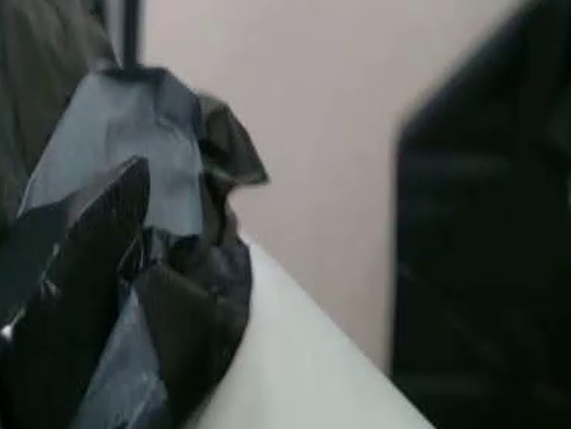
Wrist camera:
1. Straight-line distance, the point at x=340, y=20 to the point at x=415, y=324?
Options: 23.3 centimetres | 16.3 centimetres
23.3 centimetres
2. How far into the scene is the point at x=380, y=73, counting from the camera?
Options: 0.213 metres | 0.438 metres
0.438 metres
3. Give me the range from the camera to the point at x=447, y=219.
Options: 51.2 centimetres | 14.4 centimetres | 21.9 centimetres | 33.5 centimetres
33.5 centimetres
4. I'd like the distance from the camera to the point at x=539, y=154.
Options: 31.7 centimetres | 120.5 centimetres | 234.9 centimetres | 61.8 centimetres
31.7 centimetres
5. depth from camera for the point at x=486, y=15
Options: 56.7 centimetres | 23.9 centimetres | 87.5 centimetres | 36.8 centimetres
36.8 centimetres
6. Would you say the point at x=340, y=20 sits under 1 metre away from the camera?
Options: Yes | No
Yes
